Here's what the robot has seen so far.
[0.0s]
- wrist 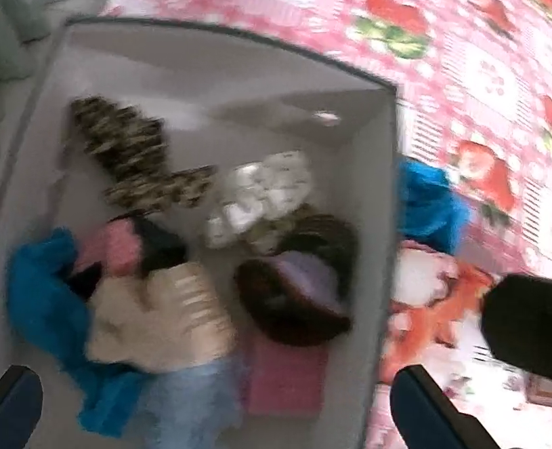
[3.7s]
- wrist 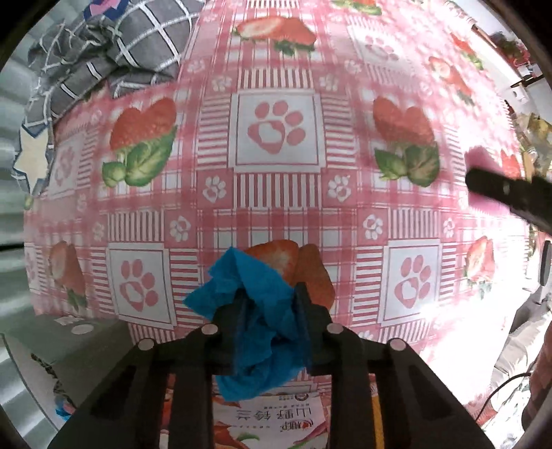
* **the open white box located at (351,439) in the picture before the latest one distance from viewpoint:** 19.4 cm
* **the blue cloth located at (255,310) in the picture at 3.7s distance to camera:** 10.7 cm
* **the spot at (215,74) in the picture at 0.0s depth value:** 25.5 cm
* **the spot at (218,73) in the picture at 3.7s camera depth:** 14.5 cm
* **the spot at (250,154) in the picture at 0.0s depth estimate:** 30.2 cm
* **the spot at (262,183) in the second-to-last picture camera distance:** 24.5 cm
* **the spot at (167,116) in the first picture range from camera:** 29.3 cm
